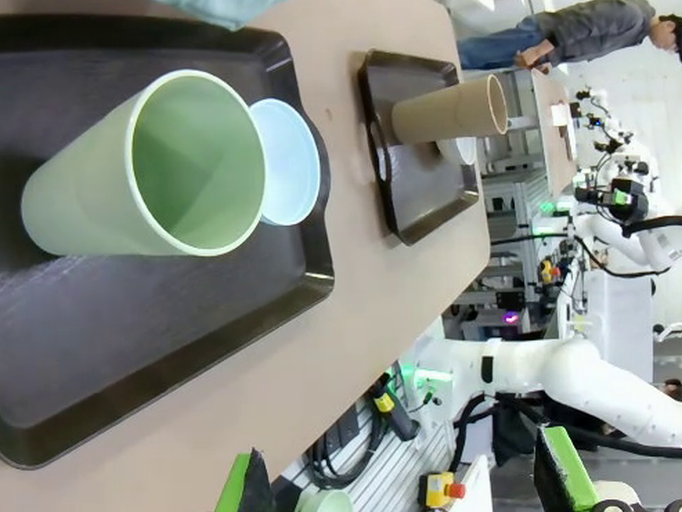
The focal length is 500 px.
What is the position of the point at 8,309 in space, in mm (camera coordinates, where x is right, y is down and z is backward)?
(-216, 33, -275)

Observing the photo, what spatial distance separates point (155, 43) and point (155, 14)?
0.034 meters

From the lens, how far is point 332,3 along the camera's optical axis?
2.061 feet

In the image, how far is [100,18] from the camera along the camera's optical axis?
0.311 meters

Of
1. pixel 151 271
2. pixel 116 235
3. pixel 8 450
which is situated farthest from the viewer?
pixel 151 271

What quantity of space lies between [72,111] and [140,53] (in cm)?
8.6

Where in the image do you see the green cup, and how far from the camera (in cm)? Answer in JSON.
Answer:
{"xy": [148, 172], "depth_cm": 29.6}

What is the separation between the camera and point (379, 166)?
27.48 inches

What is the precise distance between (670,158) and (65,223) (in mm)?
5278

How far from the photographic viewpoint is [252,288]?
47.7 centimetres

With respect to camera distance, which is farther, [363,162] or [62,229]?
[363,162]

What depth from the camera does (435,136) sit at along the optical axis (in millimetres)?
721

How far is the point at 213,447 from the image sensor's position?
0.424 m

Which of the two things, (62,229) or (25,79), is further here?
(25,79)

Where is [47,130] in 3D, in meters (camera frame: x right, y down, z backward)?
(-0.207, -0.088, -0.305)

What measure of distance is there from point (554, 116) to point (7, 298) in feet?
8.299

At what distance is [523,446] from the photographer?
233.8 centimetres

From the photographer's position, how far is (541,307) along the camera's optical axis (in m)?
2.649
